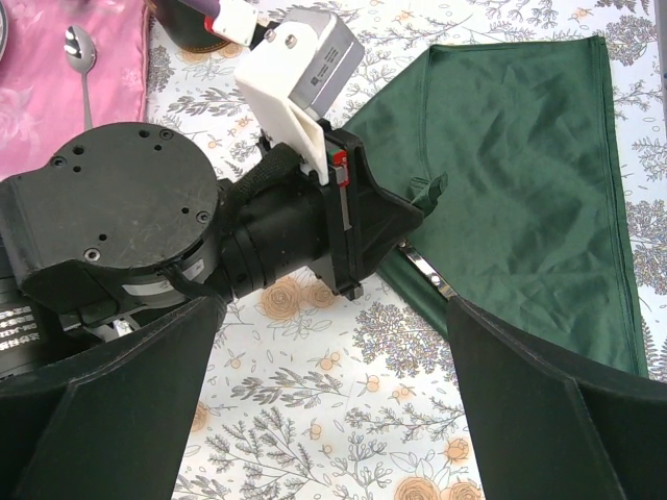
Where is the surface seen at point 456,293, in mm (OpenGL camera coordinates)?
(114, -36, -381)

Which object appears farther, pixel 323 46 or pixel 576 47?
pixel 576 47

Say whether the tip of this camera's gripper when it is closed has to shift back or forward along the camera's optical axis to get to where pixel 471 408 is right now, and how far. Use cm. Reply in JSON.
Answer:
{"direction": "back", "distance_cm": 2.6}

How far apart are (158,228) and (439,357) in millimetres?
309

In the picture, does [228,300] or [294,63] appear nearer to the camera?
[294,63]

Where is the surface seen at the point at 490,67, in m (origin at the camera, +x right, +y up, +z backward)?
(0.166, 0.199, -0.430)

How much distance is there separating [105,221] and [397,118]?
0.356 m

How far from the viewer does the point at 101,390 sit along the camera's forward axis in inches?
3.05

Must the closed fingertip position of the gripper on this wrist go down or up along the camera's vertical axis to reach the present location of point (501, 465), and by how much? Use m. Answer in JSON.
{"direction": "down", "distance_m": 0.034}

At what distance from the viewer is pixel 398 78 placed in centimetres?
43.9

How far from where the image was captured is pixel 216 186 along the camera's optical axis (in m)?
0.144

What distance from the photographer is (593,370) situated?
0.082 metres

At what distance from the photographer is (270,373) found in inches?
15.52

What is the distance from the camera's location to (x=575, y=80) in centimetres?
41.5

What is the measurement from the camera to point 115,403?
0.082m

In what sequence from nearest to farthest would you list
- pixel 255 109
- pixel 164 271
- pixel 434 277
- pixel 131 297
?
pixel 164 271, pixel 131 297, pixel 255 109, pixel 434 277

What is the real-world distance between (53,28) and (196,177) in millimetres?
528

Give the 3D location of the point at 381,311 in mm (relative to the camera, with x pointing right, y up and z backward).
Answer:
(46, -55, -395)

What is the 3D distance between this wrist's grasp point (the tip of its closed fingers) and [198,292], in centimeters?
5.7

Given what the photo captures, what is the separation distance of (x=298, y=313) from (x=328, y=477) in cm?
15.2

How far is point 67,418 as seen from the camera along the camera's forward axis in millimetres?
68

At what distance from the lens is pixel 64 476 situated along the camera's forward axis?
0.069 metres

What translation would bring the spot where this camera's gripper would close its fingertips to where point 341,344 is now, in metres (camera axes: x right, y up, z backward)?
(0.008, -0.067, -0.243)

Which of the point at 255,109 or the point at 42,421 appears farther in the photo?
the point at 255,109

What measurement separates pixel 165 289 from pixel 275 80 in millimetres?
99

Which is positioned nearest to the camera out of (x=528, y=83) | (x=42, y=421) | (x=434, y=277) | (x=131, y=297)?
(x=42, y=421)

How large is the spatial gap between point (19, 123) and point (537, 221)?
58.9 cm
